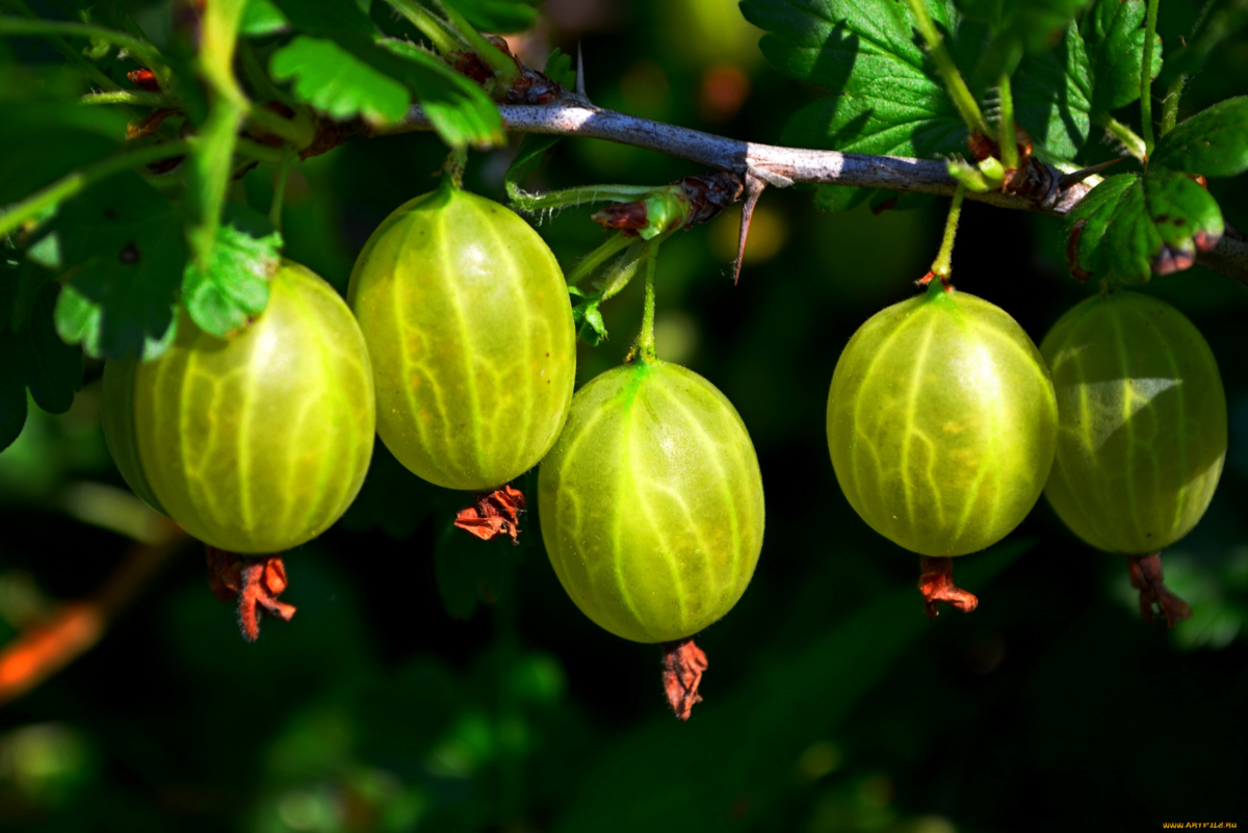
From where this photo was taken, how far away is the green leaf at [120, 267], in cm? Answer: 11.1 cm
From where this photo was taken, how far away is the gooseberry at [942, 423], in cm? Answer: 12.1 cm
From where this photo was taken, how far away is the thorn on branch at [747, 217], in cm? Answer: 12.6 cm
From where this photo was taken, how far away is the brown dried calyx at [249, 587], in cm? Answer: 12.2 cm
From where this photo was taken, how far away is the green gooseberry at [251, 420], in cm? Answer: 11.1 cm
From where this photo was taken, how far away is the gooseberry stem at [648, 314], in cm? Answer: 12.8 cm
